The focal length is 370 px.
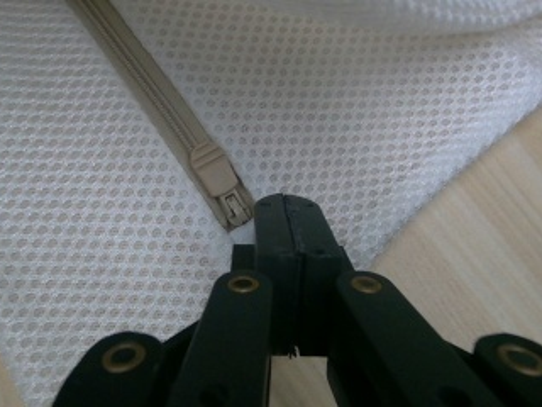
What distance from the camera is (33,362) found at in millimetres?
86

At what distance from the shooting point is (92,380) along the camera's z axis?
5.0cm

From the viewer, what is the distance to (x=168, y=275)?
0.095 m

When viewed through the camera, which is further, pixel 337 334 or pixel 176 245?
pixel 176 245

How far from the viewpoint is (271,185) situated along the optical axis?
0.338ft

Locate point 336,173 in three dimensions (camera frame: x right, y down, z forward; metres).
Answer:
(0.018, -0.008, 0.105)

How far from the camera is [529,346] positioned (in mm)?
58

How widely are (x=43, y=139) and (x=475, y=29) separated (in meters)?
0.150

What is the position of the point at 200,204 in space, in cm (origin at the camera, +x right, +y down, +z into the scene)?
(-1.9, 0.0, 10.0)

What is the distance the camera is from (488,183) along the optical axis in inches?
4.97

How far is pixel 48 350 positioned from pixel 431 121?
0.432 ft

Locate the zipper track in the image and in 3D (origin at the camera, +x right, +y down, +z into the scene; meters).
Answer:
(139,77), at (-0.044, -0.042, 0.120)

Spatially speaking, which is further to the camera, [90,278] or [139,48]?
[139,48]

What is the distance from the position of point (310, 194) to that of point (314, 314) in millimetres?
38

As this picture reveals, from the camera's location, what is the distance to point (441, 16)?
131mm

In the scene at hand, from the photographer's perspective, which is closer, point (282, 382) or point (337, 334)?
point (337, 334)

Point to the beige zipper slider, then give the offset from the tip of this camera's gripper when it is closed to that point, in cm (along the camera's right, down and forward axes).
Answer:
(221,182), offset (-1.7, -1.4, -1.2)

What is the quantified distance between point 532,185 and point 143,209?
0.126m

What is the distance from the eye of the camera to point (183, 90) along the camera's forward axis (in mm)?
120

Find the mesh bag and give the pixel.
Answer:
(402, 94)
